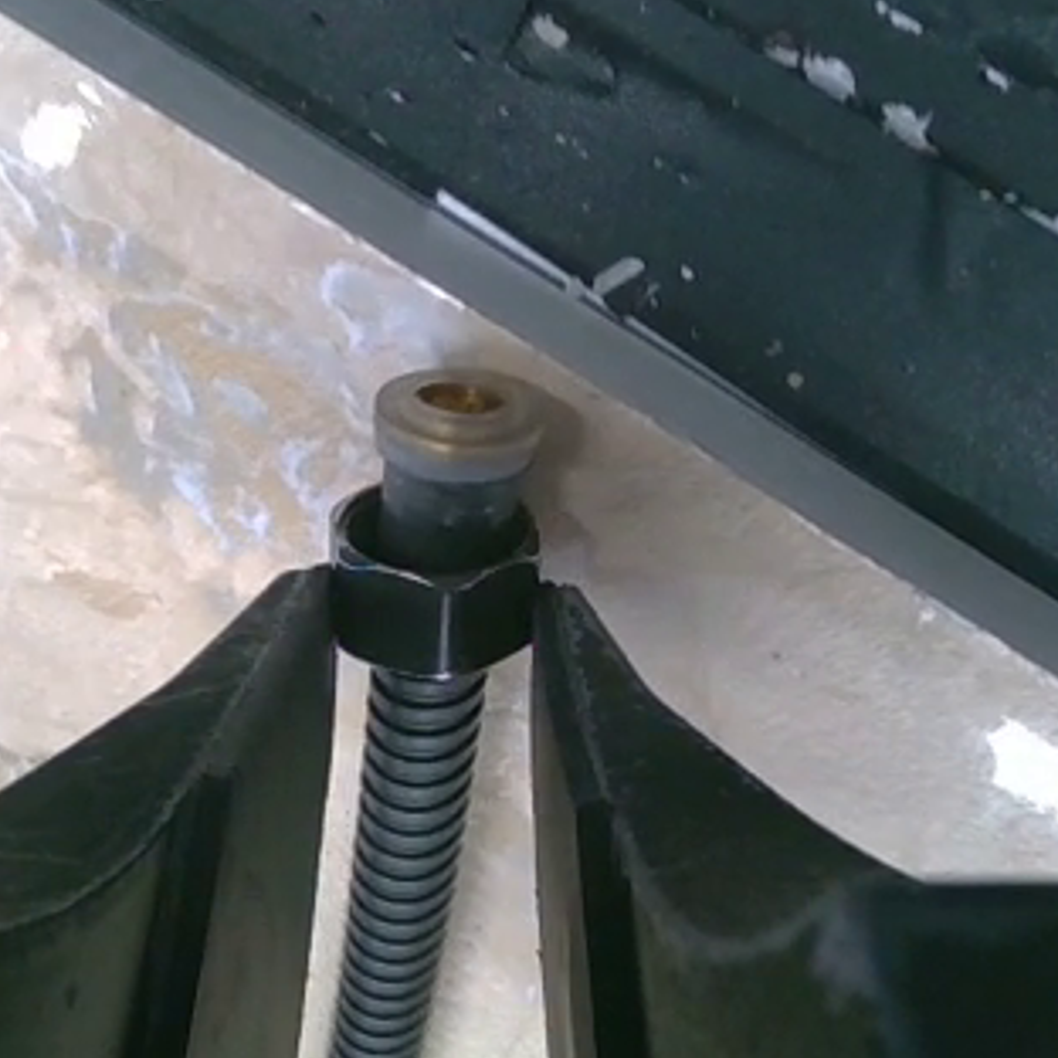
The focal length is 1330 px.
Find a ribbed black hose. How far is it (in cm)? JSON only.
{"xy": [422, 734], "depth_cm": 15.2}
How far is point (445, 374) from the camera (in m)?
0.148
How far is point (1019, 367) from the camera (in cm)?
14.0
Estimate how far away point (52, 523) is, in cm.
17.8
